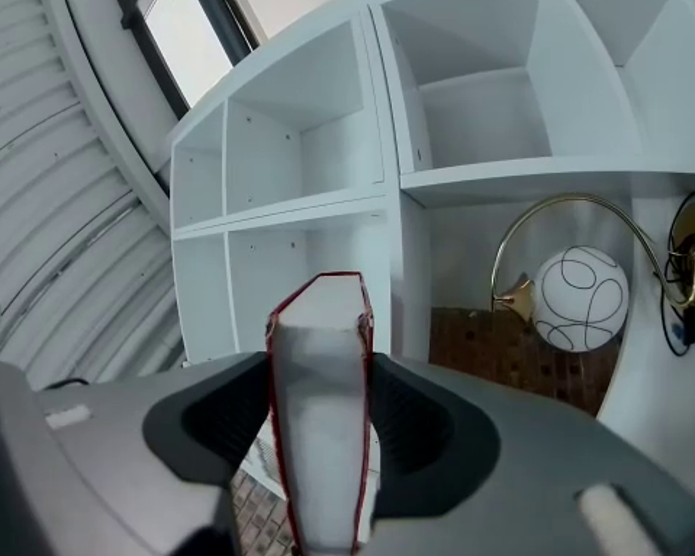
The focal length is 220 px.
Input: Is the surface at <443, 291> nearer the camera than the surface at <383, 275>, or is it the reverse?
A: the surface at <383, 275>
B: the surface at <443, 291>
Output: A
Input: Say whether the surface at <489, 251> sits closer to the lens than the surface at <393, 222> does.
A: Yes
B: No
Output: B
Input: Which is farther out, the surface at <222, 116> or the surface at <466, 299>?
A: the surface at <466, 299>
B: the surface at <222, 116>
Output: A
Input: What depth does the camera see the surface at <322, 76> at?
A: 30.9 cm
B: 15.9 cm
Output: A
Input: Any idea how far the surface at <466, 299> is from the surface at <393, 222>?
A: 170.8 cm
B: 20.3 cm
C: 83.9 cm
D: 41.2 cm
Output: C
